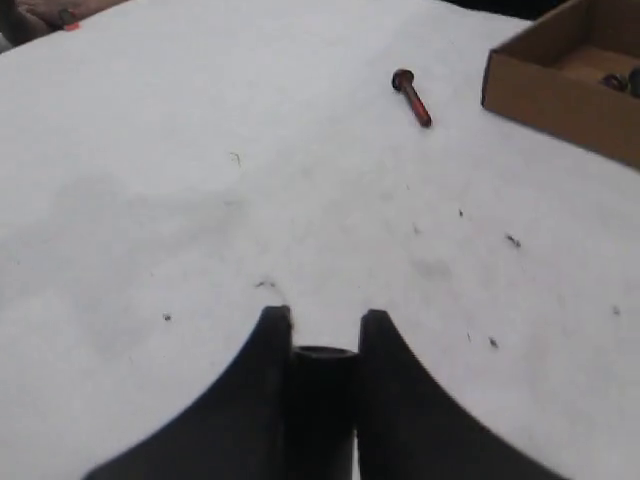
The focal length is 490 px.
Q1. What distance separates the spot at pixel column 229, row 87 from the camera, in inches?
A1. Roughly 18.4 in.

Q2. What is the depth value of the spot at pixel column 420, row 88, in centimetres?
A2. Somewhere near 42.9 cm.

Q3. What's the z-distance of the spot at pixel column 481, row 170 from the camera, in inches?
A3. It's about 13.5 in away.

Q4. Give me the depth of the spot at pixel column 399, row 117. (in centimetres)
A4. Somewhere near 40.0 cm.

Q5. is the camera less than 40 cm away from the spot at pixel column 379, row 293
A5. yes

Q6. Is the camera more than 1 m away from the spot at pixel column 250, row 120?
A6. no

